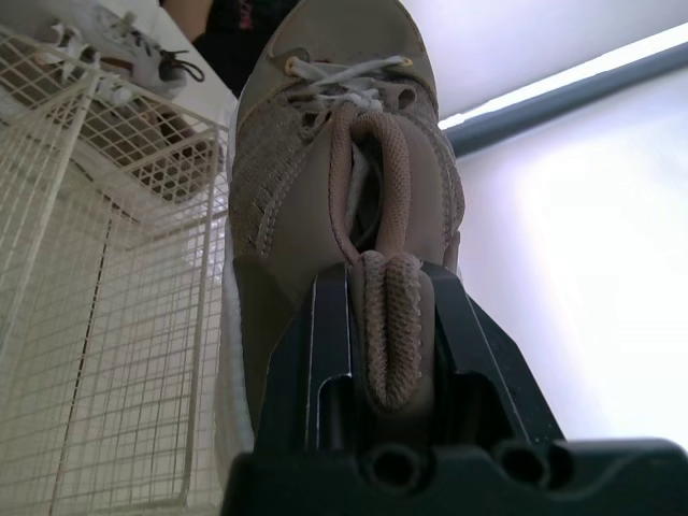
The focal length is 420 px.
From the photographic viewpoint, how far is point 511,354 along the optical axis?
6.4 cm

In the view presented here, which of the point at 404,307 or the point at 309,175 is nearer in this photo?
the point at 404,307

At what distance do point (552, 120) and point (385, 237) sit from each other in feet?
3.257

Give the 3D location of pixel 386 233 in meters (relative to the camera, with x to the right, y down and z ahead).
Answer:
(0.009, -0.005, 0.092)

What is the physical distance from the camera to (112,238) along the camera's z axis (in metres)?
0.420

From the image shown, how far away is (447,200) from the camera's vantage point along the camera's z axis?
108 mm

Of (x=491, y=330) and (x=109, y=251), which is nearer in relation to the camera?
(x=491, y=330)

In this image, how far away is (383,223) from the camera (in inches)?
3.73

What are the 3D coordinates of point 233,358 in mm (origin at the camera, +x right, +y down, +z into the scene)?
(-31, 27, 115)

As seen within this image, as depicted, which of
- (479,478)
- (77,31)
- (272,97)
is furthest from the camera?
(77,31)

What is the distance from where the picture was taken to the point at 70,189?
385 millimetres

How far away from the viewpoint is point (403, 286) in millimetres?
73

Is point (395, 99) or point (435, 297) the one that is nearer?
point (435, 297)

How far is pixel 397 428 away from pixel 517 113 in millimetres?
1035

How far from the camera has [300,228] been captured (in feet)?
0.333

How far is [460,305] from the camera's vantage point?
0.073 m

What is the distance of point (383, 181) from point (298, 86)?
0.066 meters

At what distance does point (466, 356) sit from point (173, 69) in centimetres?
52.5

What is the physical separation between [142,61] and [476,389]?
0.507m

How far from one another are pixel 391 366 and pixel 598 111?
3.383 feet

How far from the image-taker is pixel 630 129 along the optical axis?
2.799ft

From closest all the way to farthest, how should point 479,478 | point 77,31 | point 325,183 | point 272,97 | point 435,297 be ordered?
point 479,478 → point 435,297 → point 325,183 → point 272,97 → point 77,31

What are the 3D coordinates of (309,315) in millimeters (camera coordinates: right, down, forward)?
(-6, 10, 70)
